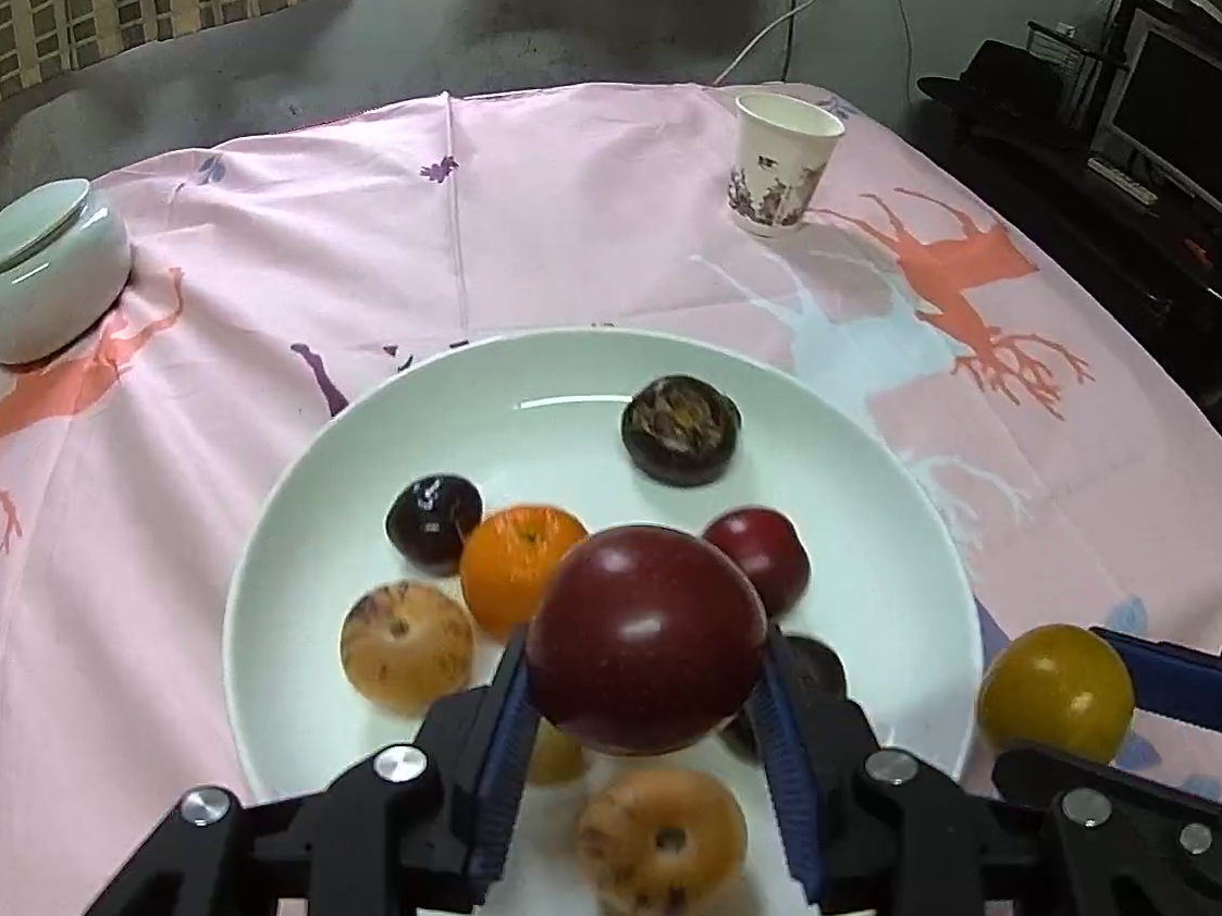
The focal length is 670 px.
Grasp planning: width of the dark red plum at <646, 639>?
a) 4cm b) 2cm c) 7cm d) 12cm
a
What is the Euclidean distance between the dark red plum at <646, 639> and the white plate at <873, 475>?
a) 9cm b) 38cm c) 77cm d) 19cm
d
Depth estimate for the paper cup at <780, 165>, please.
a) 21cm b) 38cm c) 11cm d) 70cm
b
